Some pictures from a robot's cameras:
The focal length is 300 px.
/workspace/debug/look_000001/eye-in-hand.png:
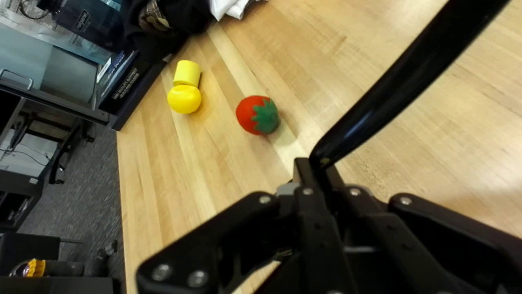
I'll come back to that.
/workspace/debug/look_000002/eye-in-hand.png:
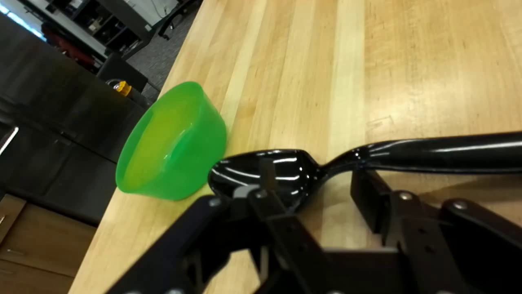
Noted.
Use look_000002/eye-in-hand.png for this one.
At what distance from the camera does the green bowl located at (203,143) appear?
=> 25.6 cm.
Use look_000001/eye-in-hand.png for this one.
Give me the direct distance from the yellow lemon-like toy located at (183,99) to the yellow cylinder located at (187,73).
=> 5.1 cm.
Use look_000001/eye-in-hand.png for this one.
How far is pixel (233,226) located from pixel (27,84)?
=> 363.9 cm.
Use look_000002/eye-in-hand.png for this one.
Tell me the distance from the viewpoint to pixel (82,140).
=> 211.4 cm.
